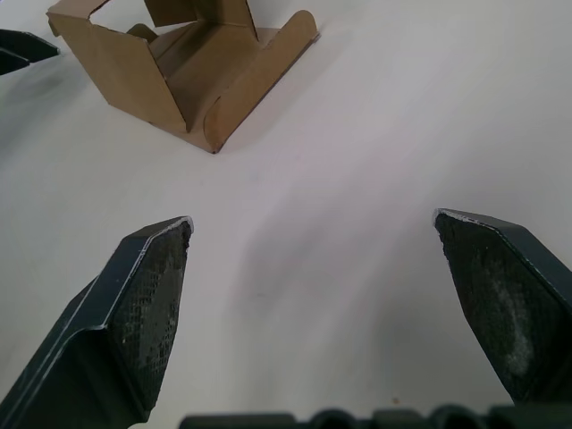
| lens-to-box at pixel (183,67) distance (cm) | 23 |
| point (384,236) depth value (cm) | 13 |
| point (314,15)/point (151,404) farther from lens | point (314,15) |
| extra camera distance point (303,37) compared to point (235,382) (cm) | 8 |
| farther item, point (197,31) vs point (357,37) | point (197,31) |
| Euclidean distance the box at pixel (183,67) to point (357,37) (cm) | 11 |
